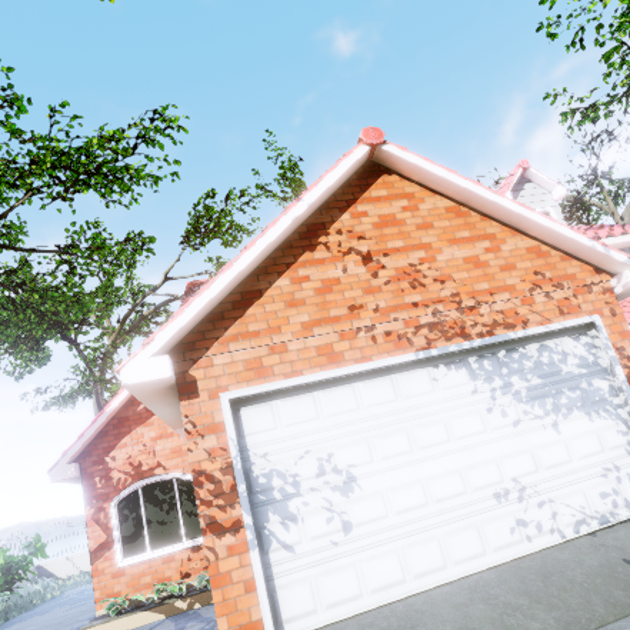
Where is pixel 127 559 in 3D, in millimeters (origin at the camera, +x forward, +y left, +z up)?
(9499, 3937, -5167)

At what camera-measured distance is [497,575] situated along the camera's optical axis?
455cm

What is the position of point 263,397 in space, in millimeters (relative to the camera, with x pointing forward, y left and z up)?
(5255, 586, -967)

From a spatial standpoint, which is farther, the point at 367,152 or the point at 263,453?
the point at 367,152

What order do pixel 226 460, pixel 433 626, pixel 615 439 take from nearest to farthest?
1. pixel 433 626
2. pixel 226 460
3. pixel 615 439

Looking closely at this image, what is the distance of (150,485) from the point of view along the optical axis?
33.2ft

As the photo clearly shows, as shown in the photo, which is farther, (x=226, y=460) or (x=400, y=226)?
(x=400, y=226)

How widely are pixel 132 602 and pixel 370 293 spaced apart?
329 inches

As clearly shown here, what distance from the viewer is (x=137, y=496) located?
10.0 meters

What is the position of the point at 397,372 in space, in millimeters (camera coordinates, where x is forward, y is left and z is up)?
(5584, -1033, -718)

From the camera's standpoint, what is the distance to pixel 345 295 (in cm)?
575

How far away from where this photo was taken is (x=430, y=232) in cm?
628

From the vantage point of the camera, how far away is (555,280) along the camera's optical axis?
6.26 meters

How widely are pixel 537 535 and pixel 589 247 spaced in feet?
12.7

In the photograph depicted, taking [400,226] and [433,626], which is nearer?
[433,626]

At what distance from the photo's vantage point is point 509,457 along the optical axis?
211 inches

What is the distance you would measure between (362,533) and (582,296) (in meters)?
4.41

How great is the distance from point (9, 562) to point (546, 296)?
21.4 m

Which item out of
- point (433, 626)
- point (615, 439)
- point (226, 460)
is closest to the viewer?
point (433, 626)

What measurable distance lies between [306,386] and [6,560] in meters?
19.0

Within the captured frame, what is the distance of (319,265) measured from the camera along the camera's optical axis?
19.2 feet

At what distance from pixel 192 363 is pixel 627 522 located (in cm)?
544

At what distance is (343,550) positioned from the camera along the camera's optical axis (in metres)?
4.74
